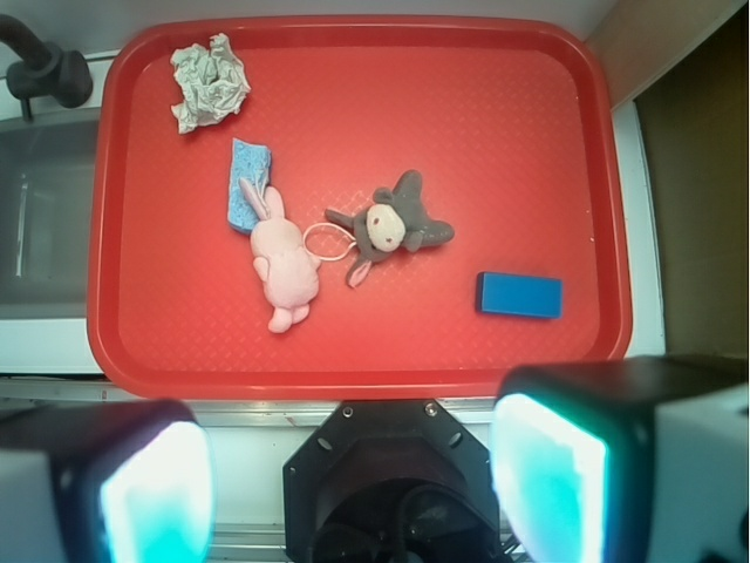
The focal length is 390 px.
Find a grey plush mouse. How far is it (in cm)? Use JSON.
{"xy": [391, 226], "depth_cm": 26.9}
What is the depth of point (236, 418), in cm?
29.3
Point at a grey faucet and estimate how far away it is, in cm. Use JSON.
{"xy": [45, 72], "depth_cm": 29.0}
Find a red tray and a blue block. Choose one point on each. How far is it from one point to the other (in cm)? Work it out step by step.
Red tray: at (353, 365), depth ≈ 29.6 cm
Blue block: at (517, 293), depth ≈ 29.3 cm
Difference across the image ≈ 13.7 cm
Depth difference = 29.6 - 29.3 = 0.3 cm
Distance = sqrt(difference across the image^2 + depth difference^2) = sqrt(13.7^2 + 0.3^2) = 13.7 cm
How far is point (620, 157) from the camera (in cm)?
32.7
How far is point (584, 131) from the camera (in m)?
0.319
